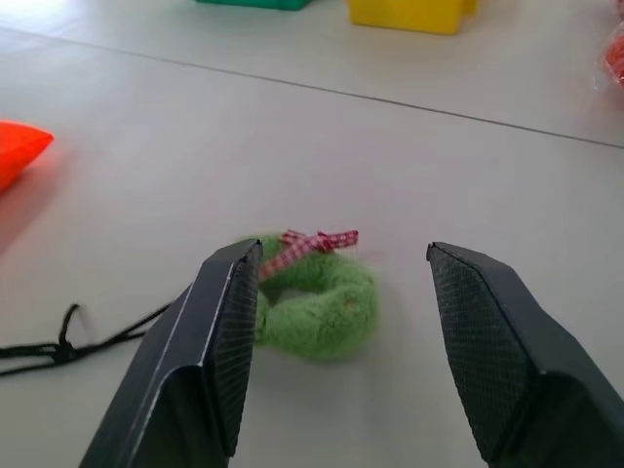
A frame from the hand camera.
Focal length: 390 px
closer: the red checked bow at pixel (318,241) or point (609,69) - the red checked bow at pixel (318,241)
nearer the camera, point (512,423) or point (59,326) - point (512,423)
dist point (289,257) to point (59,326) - 11.0 centimetres
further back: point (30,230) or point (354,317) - point (30,230)
